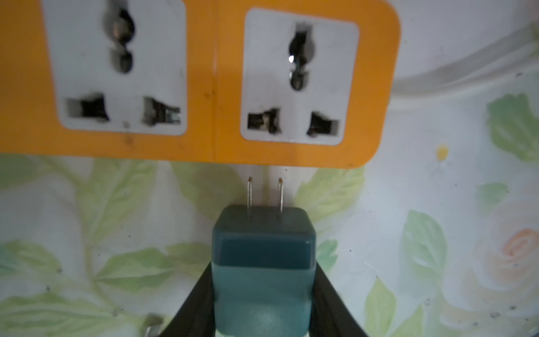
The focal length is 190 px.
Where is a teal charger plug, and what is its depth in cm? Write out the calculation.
Pixel: (264, 238)
Endpoints: (212, 257), (315, 257)
Apparent size = 315 - 212 = 103 px
Real size ≈ 4.0 cm
Distance = focal length · real size / apparent size = 190 · 4.0 / 103 = 7.4 cm
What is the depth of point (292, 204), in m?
0.10
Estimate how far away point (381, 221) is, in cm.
10.9
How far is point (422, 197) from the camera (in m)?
0.11
